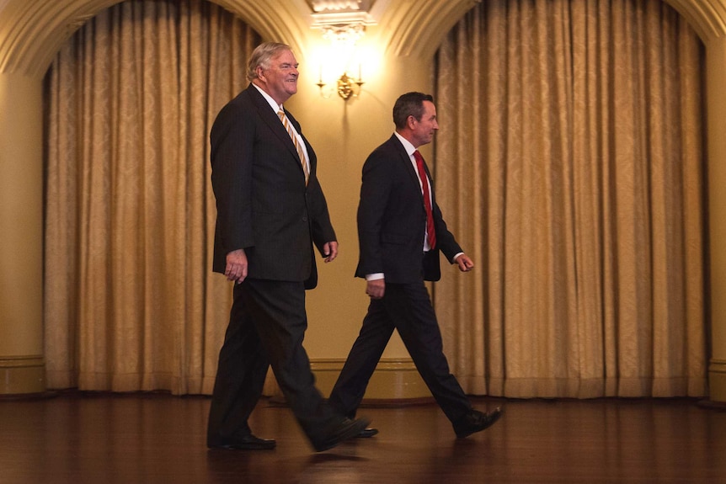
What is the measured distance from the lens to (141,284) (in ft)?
21.9

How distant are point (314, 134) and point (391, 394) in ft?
5.50

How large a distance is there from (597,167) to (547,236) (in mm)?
536

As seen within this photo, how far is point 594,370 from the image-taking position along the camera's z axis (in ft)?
19.4

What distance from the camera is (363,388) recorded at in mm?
4426

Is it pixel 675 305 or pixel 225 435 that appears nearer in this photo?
pixel 225 435

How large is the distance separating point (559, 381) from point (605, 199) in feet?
3.82

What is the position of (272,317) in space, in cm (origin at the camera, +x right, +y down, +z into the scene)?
(-34, 29, 365)

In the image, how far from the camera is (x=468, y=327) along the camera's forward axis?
6191 millimetres

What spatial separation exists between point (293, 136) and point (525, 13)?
2872 millimetres

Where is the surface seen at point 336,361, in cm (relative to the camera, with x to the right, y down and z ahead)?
(-16, 74, 598)

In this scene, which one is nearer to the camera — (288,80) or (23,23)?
(288,80)

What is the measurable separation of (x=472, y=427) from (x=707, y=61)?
9.51 ft

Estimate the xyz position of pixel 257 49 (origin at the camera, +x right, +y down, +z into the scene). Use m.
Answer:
(-0.42, -0.77, 3.84)

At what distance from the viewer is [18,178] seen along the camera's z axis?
6.54 m

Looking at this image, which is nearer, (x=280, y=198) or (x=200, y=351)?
(x=280, y=198)

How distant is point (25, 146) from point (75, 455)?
335 cm

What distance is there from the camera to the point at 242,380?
3.89 metres

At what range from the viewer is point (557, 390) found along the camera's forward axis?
5.96 metres

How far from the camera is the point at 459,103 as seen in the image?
626 centimetres

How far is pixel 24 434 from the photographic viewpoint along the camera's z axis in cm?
456
